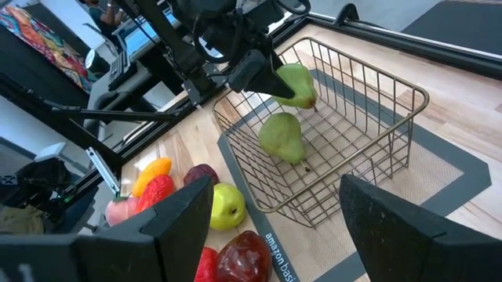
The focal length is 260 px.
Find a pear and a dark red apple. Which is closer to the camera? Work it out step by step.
Pear: pixel (293, 73), depth ≈ 39.7 cm
Dark red apple: pixel (245, 257), depth ≈ 31.2 cm
Compare the depths: 31.2 < 39.7
Answer: dark red apple
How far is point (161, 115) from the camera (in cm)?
77.5
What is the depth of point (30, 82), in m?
3.485
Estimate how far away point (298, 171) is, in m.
0.437
